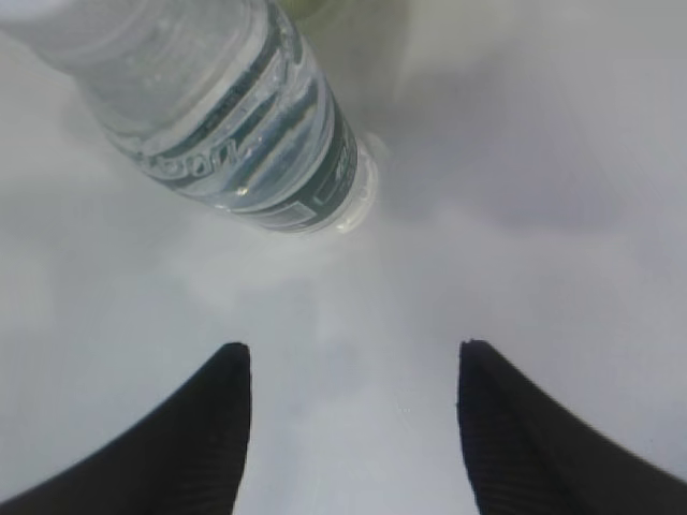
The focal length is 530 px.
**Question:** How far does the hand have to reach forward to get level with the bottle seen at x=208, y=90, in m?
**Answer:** 0.022 m

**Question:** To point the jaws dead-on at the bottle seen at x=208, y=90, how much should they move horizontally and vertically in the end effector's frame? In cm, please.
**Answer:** 3.3 cm to the left, 6.1 cm up

